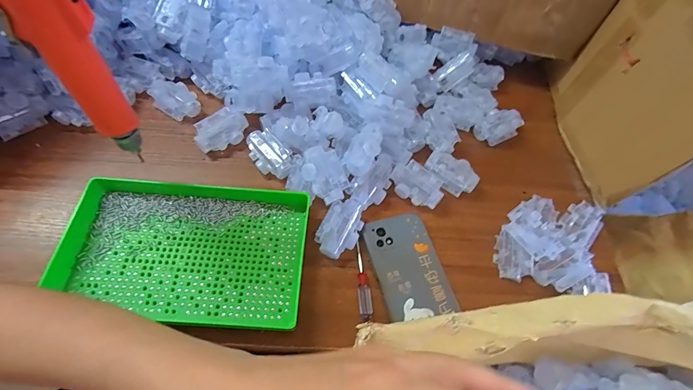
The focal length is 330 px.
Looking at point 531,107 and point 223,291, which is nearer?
point 223,291

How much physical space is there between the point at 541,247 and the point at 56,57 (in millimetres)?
495

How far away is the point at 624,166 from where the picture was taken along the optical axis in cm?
39.9

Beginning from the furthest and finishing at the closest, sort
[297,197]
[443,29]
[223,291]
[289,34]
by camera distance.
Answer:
[443,29]
[289,34]
[297,197]
[223,291]

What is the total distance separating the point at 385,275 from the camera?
37.4 centimetres

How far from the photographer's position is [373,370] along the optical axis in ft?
0.507

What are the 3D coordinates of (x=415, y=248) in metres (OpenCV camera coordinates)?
(0.082, 0.064, 0.390)

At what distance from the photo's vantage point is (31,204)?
378 mm

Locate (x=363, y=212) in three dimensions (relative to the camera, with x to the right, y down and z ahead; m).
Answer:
(0.021, 0.022, 0.413)

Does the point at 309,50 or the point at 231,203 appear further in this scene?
the point at 309,50

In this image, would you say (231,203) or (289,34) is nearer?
(231,203)

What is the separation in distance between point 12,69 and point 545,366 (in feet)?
2.225

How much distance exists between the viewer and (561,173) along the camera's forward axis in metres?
0.469

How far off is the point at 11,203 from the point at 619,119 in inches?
28.68

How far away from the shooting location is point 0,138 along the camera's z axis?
0.398 meters

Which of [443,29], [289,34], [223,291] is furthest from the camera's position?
[443,29]

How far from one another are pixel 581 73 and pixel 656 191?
822 millimetres

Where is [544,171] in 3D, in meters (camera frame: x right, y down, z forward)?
(0.282, -0.034, 0.471)

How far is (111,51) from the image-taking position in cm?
45.1

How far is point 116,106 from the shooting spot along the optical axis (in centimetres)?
27.3

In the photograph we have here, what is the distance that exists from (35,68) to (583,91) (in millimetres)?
721

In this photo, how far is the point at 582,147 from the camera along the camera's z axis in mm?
460

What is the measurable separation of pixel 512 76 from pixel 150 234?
0.576 m
